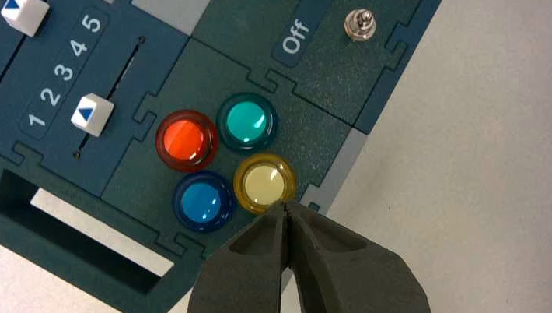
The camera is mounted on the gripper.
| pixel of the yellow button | (263, 183) |
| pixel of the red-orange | (186, 139) |
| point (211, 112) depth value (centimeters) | 18.0 |
